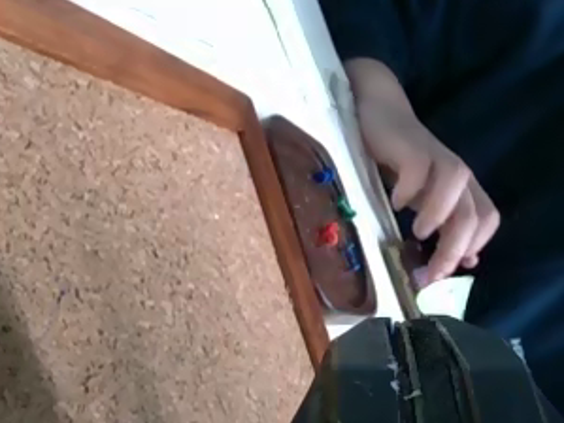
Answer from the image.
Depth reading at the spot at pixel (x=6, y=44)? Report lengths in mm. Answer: approximately 175 mm
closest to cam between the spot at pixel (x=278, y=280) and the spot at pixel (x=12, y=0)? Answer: the spot at pixel (x=12, y=0)
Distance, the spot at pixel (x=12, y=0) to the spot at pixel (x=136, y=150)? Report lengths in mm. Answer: approximately 50 mm
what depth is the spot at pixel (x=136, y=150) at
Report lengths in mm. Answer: approximately 214 mm
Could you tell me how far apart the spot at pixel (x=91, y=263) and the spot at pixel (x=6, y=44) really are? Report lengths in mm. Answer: approximately 53 mm
